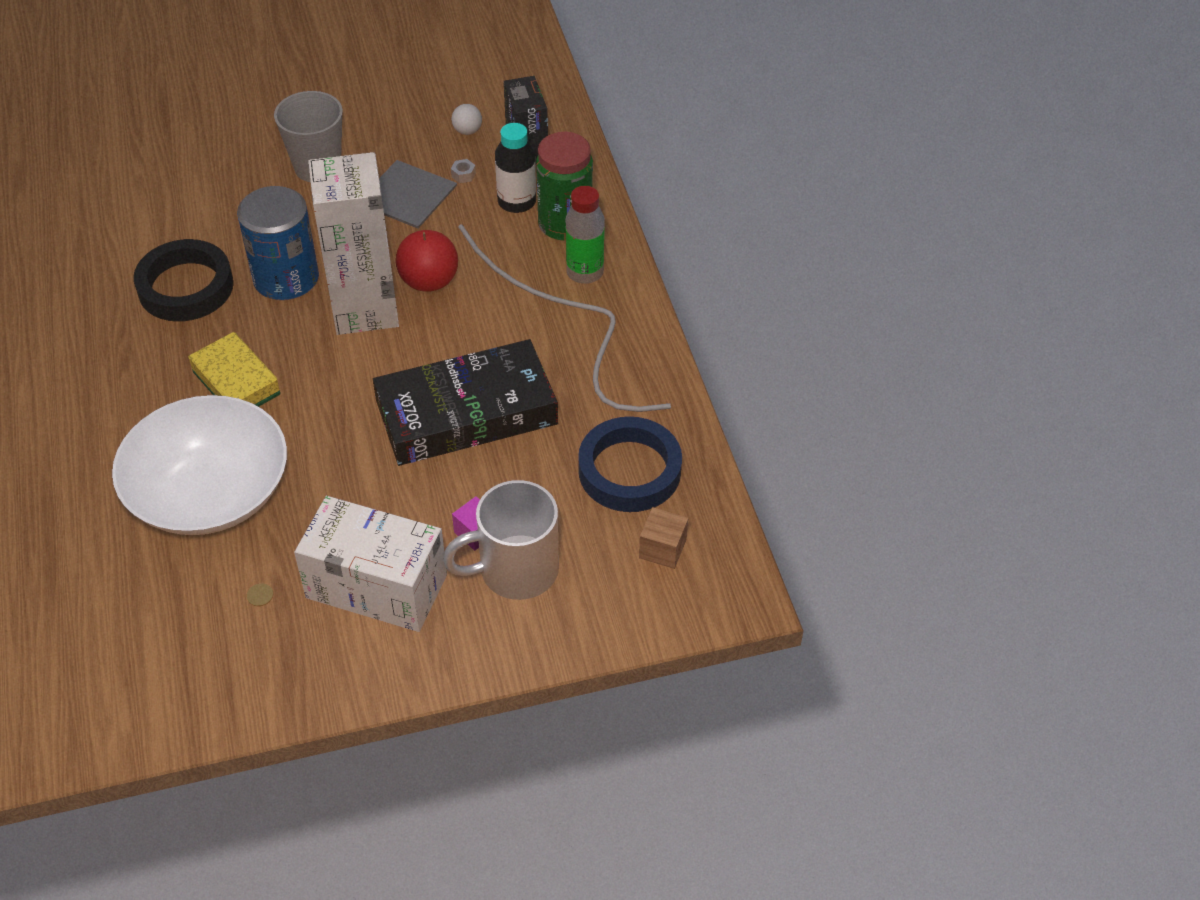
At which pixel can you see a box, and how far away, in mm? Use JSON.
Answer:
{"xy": [372, 563], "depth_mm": 1436}

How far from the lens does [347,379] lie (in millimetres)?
1679

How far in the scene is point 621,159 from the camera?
10.239 feet

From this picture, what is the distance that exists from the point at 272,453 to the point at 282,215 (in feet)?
0.895

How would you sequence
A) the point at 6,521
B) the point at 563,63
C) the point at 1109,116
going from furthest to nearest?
1. the point at 1109,116
2. the point at 563,63
3. the point at 6,521

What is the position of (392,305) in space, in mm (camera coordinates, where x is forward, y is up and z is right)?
(1700, 157, -225)

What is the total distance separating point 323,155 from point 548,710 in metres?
0.926

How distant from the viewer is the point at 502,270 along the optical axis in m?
1.777

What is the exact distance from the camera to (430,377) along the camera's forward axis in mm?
1632

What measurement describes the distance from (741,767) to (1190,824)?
0.642 metres

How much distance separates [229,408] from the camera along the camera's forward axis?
1.599 metres

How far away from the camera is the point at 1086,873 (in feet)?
7.188

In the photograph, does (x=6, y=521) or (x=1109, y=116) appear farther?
(x=1109, y=116)

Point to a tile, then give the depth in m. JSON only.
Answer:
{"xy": [412, 193], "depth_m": 1.858}

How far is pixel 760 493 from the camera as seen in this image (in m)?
2.603

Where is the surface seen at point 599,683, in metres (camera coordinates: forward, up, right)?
(1.465, -0.218, 0.000)

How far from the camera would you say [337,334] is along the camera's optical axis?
1.718 m

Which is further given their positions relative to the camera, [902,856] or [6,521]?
[902,856]

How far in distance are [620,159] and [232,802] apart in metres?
1.502
